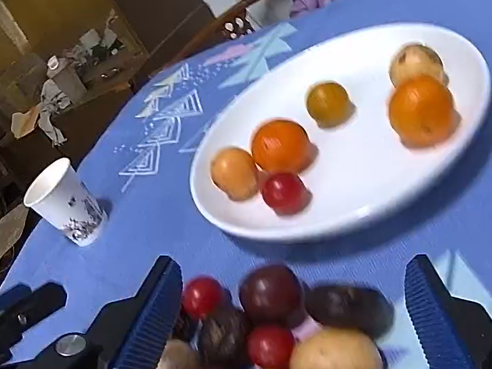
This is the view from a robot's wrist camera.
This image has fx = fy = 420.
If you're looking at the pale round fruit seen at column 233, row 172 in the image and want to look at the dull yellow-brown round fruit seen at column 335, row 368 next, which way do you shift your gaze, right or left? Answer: right
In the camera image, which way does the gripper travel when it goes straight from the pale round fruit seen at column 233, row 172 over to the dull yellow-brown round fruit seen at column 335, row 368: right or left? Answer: right
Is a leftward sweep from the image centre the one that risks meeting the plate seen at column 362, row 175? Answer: no
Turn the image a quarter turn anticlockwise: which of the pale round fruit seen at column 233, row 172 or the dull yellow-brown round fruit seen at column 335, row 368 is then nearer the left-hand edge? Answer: the pale round fruit
